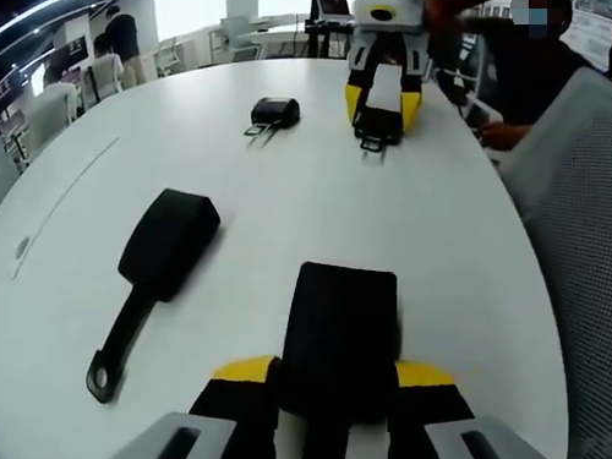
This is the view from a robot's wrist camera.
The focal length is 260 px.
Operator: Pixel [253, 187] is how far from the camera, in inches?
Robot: 8.4 in from the camera.
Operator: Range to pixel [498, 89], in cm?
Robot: About 64.2 cm.
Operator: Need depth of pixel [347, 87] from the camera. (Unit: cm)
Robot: The depth is 27.0 cm.
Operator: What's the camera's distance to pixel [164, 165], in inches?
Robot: Roughly 10.0 in from the viewpoint.
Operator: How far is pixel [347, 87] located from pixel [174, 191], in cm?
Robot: Straight line: 22.2 cm.
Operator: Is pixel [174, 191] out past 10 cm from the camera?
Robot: yep
